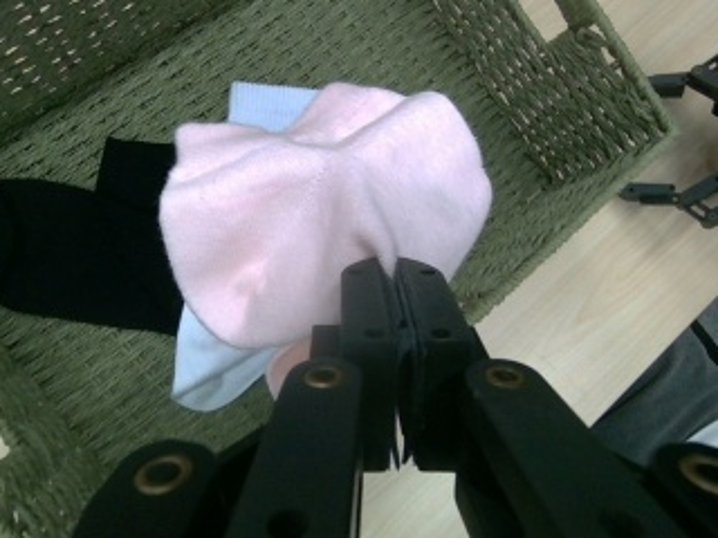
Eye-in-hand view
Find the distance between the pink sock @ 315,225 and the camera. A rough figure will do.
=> 12 cm
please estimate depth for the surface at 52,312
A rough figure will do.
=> 29 cm
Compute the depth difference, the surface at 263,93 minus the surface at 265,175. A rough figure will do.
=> 20 cm
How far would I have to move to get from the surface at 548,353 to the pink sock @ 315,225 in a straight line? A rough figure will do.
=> 31 cm
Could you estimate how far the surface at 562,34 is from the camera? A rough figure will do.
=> 29 cm
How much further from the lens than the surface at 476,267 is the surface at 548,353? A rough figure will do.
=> 7 cm
